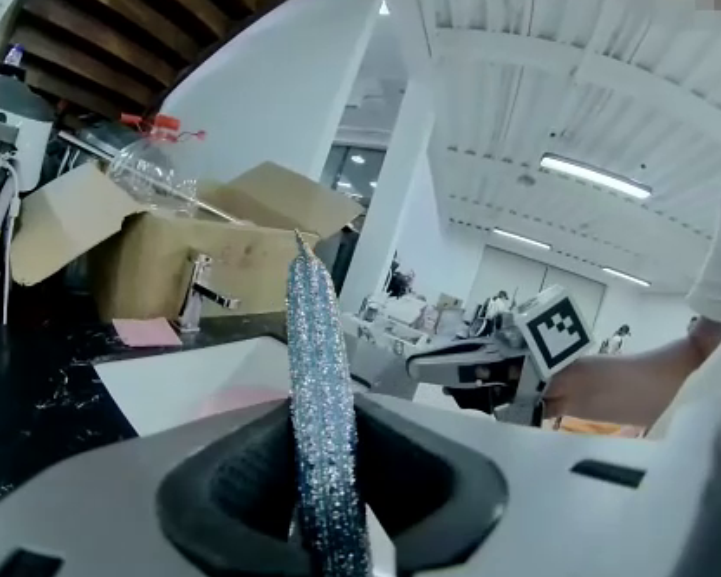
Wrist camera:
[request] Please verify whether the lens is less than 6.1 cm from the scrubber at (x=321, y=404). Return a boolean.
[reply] False
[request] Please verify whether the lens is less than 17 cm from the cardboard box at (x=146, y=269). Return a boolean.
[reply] False
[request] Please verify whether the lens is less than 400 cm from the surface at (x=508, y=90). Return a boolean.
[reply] True
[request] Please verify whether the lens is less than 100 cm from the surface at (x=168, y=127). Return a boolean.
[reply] True
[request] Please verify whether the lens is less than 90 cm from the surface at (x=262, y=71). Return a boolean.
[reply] False
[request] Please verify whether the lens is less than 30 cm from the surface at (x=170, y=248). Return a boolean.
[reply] False
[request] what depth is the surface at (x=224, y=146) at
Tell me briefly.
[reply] The camera is 126.4 cm from the surface at (x=224, y=146).
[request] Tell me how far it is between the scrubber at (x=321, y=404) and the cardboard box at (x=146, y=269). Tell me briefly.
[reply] ~50.7 cm
